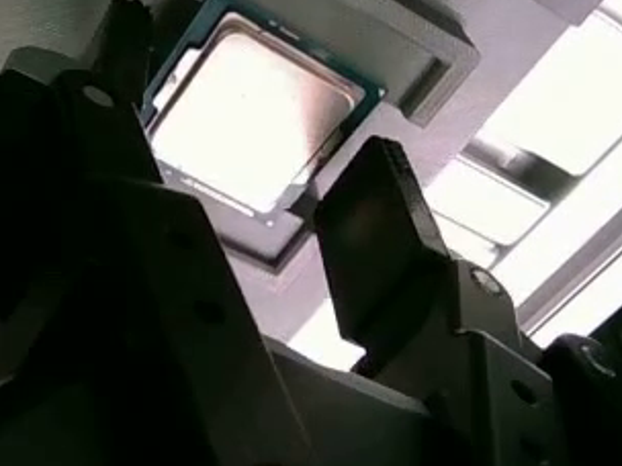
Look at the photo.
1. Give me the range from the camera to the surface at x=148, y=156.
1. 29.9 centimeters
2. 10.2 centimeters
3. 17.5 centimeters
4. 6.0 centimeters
2
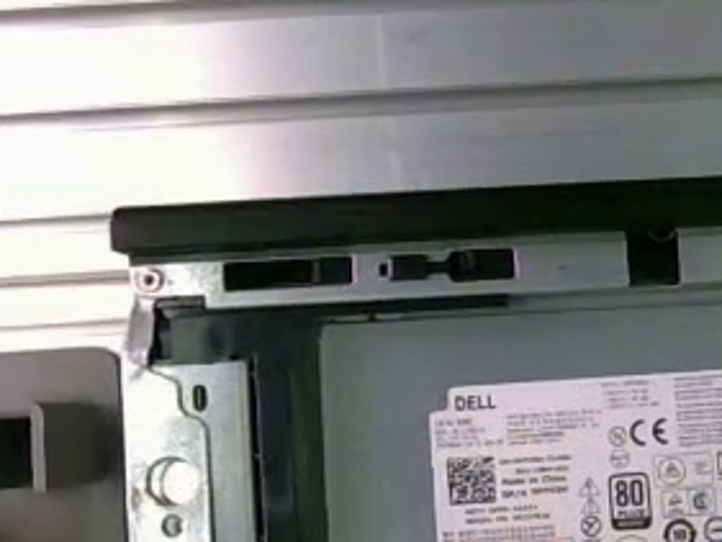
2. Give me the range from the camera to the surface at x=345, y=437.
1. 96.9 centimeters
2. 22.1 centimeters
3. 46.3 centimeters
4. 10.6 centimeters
2
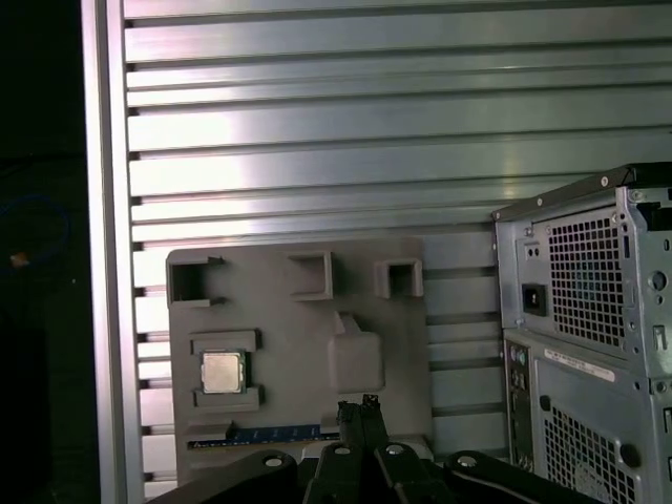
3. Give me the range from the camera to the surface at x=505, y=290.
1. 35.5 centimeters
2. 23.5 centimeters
1
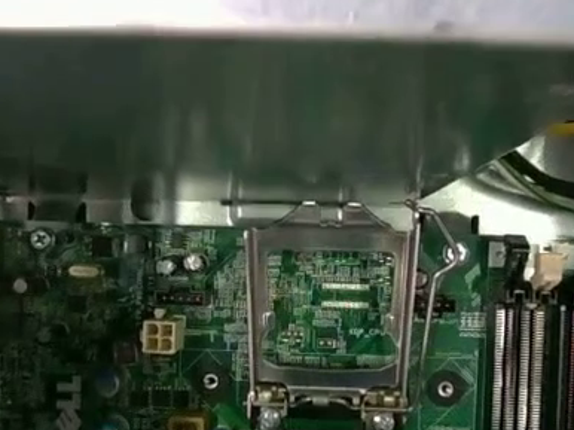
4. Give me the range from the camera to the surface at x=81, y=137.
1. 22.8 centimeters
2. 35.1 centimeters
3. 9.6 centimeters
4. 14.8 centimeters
3
